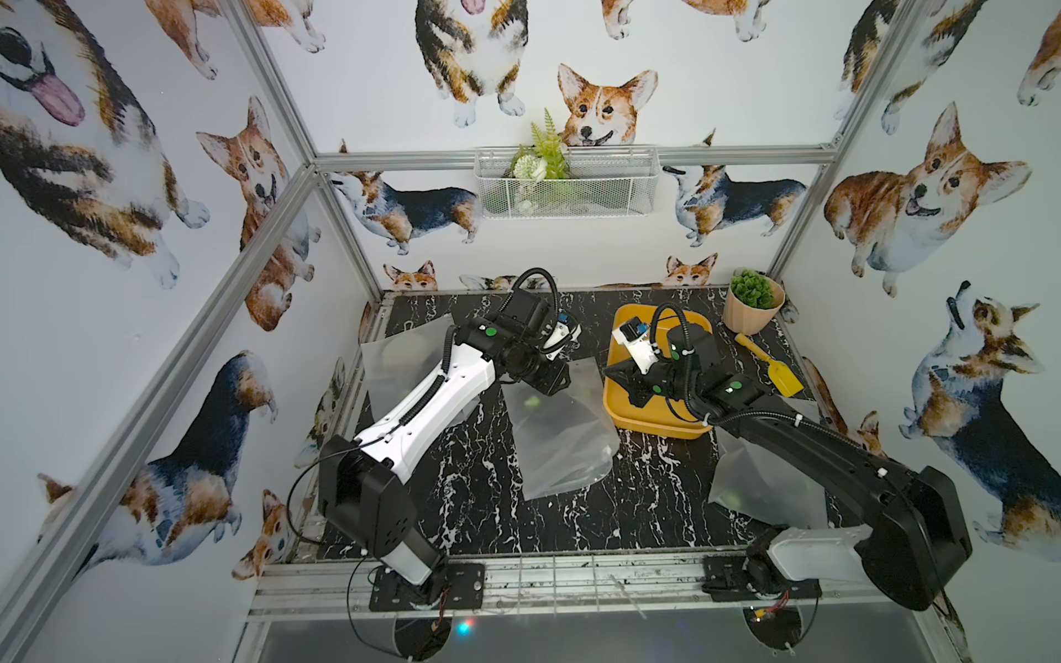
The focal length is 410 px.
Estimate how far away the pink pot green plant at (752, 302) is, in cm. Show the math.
Edge pixels: (726, 295), (778, 310)
True span ≈ 13.1 cm
Apparent span = √((778 − 726)² + (310 − 295)²) = 54 px
Distance = focal length × true span ÷ apparent span = 410 × 13.1 ÷ 54 = 99.5 cm
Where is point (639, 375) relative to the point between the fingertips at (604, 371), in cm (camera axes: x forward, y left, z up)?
-9.5, -4.8, 0.3
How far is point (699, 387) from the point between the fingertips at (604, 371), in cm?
21.9
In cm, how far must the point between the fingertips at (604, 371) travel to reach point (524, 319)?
24.4
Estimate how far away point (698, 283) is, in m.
1.28
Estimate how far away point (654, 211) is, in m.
0.95
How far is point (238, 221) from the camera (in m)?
0.73
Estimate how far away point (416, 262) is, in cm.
120.1
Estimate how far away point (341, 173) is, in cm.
97.6
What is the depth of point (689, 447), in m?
0.93
